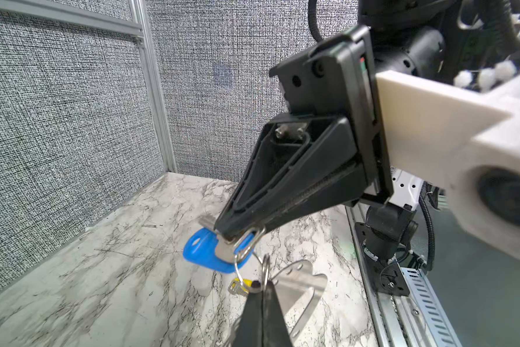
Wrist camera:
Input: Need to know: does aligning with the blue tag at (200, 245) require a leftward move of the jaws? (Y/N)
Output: Y.
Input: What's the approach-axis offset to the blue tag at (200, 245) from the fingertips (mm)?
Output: 19 mm or so.
